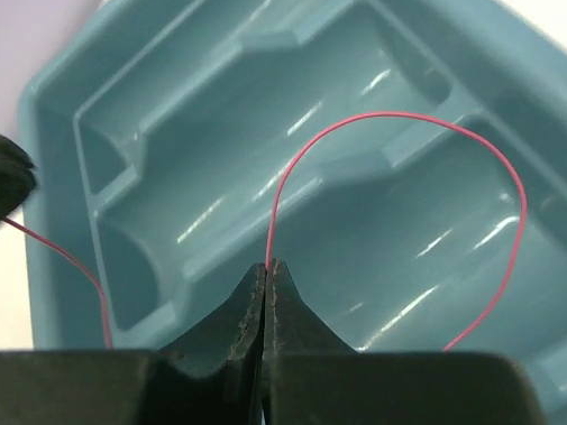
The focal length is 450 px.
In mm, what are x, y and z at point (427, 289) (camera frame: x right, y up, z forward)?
(78, -42, 239)

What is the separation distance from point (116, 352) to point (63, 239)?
0.957 ft

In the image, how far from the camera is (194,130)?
0.312 m

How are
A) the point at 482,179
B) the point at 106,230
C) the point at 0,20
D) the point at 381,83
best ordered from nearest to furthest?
the point at 482,179 < the point at 381,83 < the point at 106,230 < the point at 0,20

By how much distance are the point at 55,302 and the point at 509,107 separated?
0.865 ft

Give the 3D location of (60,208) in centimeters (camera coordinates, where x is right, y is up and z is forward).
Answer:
(-15.7, 0.3, 31.0)

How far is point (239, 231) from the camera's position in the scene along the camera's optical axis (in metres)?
0.231

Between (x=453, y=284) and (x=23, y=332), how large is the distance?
391mm

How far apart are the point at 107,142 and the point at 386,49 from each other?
251 mm

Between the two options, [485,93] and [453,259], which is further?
[453,259]

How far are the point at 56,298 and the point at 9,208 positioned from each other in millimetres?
178

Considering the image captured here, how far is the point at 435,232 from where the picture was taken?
0.242m

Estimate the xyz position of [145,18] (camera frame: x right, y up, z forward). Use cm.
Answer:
(-11.5, 16.1, 36.7)

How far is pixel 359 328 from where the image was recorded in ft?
0.813

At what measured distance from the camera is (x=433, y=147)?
22.1 centimetres

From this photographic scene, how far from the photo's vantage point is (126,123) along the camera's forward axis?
1.320ft

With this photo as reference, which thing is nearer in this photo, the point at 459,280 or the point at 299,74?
the point at 459,280

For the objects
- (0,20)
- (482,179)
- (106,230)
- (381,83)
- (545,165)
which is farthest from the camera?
(0,20)

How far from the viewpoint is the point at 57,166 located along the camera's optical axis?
1.104 feet

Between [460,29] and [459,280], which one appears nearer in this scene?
[460,29]

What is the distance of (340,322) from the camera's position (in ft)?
0.829

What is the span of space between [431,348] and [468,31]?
153mm

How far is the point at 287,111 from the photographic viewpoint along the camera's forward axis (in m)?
0.314
